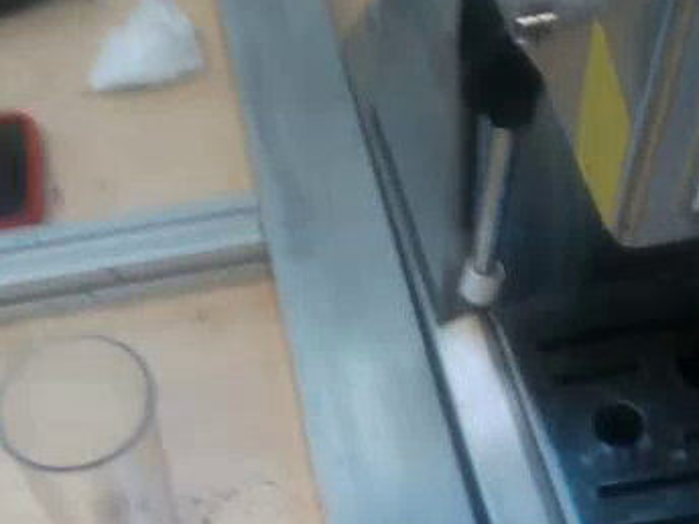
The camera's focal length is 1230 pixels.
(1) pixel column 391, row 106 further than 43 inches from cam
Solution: No.
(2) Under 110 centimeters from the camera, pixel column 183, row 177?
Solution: Yes.
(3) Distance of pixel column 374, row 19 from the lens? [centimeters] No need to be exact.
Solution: 50 centimeters.
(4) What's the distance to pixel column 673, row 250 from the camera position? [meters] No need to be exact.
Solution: 0.47 meters.
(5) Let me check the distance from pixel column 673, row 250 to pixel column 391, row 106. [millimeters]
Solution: 126 millimeters.
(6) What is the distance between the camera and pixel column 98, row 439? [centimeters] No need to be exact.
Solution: 43 centimeters.
